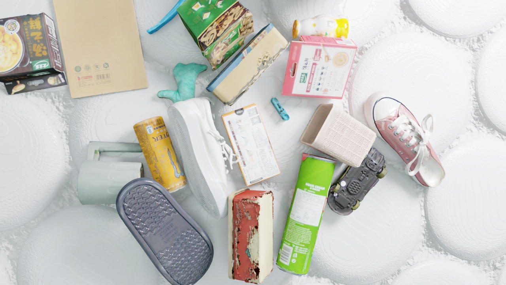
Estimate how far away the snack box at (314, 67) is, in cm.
70.3
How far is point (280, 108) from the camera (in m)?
0.732
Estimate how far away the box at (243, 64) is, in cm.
69.2
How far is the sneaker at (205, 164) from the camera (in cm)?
70.3
